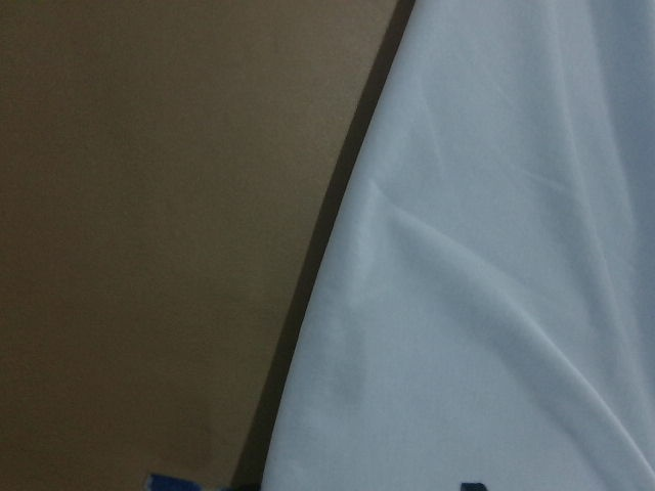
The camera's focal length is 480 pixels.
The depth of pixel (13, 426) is 147 mm.
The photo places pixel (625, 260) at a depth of 280 mm.
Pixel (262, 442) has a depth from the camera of 181 mm.
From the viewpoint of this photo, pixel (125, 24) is 169 mm away.
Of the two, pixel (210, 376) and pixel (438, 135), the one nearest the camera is pixel (210, 376).
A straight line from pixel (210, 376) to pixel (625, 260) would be 247 mm long.
